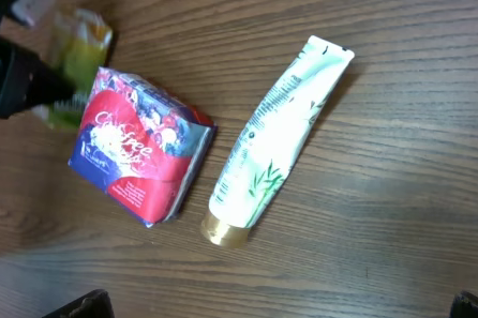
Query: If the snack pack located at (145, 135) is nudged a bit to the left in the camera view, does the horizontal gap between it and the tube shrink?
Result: No
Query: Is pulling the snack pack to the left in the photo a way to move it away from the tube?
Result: Yes
